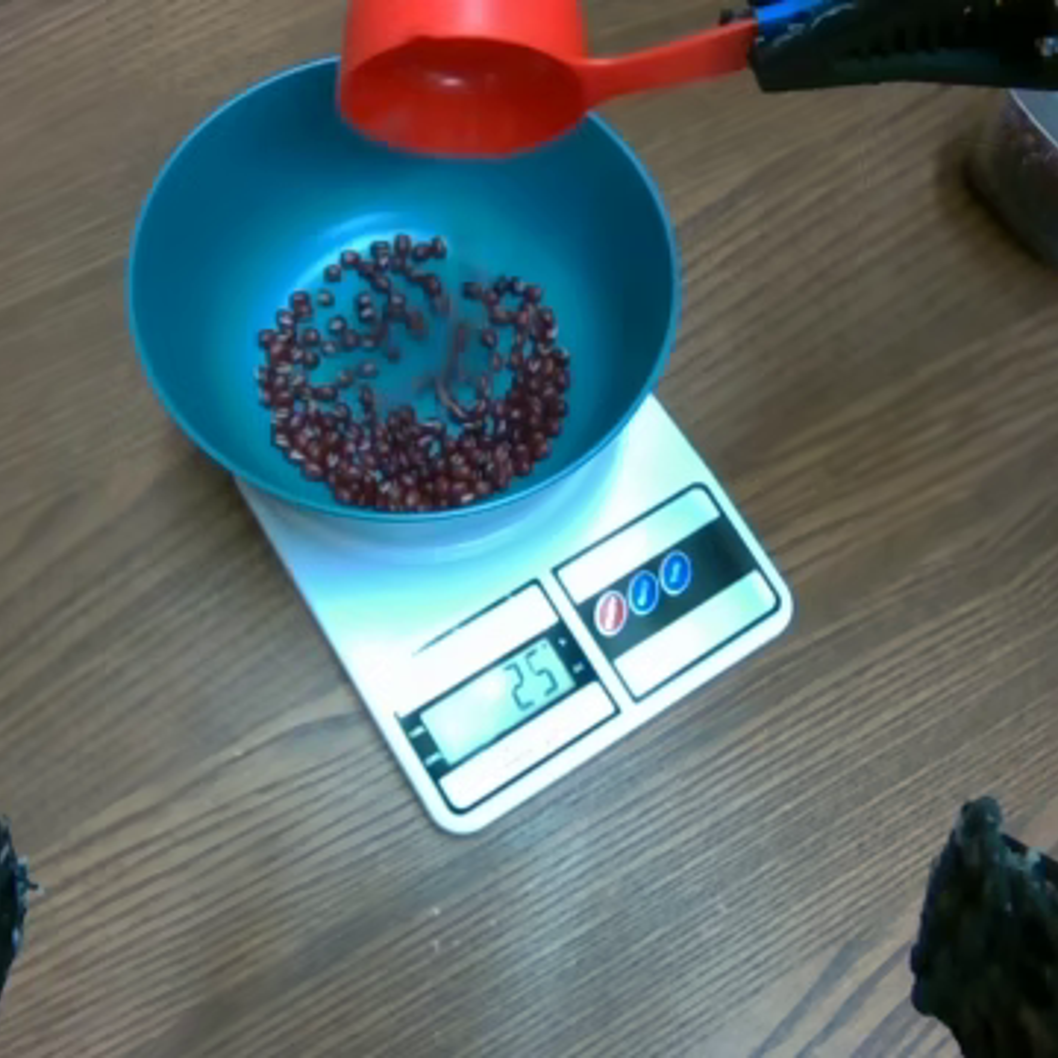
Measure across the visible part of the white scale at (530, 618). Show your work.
Real size ≈ 15.1 cm
Edge pixels: (345, 667), (697, 455)
Size in pixels = √((697 − 345)² + (667 − 455)²) = 411 px
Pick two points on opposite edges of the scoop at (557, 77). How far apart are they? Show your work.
Real size ≈ 8.9 cm
Edge pixels: (339, 77), (706, 77)
Size in pixels = 706 − 339 = 367 px
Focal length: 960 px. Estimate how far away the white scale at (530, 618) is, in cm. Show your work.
Depth = focal length × real size / size in pixels = 960 × 15.1 / 411 = 35.3 cm
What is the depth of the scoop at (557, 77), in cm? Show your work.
Depth = focal length × real size / size in pixels = 960 × 8.9 / 367 = 23.3 cm
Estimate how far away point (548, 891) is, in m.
0.33
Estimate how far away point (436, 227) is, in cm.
36.3
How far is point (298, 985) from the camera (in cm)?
31.2
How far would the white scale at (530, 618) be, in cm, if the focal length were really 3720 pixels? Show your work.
Depth = focal length × real size / size in pixels = 3720 × 15.1 / 411 = 136.7 cm
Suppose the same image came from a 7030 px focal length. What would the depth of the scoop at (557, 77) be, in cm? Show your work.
Depth = focal length × real size / size in pixels = 7030 × 8.9 / 367 = 170.5 cm
